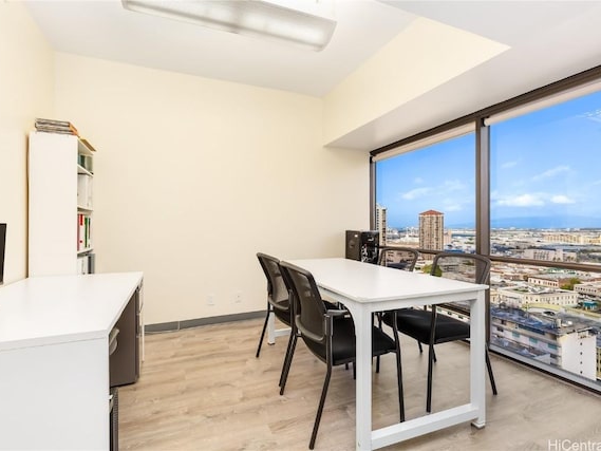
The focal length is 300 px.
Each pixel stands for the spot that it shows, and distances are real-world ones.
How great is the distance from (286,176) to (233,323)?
1946mm

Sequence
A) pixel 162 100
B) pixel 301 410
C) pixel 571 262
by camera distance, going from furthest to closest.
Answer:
pixel 162 100, pixel 571 262, pixel 301 410

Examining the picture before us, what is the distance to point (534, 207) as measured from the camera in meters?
2.55

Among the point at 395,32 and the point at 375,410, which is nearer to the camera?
the point at 375,410

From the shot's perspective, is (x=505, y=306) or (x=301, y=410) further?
(x=505, y=306)

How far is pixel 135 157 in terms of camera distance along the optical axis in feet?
10.6

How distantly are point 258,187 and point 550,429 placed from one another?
3.28 m

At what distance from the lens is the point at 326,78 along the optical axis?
3.56 metres

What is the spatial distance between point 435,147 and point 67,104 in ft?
13.1

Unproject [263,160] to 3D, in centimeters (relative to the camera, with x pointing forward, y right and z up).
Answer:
(381, -47, 83)

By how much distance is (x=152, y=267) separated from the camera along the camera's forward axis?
328cm

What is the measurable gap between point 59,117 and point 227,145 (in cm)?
166

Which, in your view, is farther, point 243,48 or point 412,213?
point 412,213

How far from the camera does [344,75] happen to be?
350cm

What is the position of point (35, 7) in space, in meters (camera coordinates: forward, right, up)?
(2.35, -2.11, 1.73)

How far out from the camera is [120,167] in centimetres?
317

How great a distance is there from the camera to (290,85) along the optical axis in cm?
372

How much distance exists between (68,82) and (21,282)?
6.91ft

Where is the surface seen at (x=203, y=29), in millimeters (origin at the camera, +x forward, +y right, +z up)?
(2615, -854, 1722)

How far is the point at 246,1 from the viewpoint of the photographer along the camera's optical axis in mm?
1919

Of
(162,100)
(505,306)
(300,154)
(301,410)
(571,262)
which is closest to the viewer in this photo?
(301,410)

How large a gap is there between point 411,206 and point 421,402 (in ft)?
7.94

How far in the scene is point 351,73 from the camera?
136 inches
